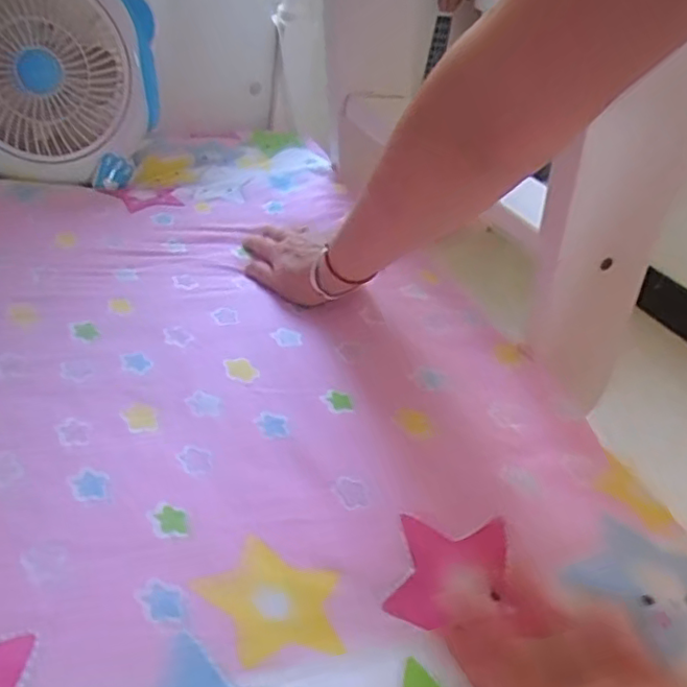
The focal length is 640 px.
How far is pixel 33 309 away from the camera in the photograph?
0.518 meters

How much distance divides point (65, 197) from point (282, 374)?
35.3 cm

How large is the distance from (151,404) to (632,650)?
0.346 m

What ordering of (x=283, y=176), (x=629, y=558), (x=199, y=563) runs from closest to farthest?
(x=199, y=563), (x=629, y=558), (x=283, y=176)

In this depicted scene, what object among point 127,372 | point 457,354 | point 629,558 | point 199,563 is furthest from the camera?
point 457,354

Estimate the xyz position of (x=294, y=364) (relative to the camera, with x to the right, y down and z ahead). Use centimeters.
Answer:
(-4.1, 1.8, 52.4)

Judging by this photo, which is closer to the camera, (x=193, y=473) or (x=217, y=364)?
(x=193, y=473)

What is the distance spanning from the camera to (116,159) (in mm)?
734

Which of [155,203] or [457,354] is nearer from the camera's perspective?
[457,354]

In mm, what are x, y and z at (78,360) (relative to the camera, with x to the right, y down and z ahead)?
(-206, 13, 480)

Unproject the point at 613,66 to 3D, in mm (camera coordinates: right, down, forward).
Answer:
(118, -121, 301)

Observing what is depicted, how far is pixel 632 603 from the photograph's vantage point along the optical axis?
1.258 ft

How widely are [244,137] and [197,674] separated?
746 mm

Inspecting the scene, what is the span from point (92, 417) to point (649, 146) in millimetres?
425

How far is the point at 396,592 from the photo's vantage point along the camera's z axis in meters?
0.385

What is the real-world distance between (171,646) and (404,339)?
32.2 centimetres

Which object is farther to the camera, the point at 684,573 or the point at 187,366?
the point at 187,366

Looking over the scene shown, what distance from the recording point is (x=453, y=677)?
1.181 ft

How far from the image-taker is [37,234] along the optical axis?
1.956ft

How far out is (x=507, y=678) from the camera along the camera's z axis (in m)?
0.359

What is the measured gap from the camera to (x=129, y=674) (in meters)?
0.305

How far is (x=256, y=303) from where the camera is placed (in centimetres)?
58.9

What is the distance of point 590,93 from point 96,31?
56.9 cm
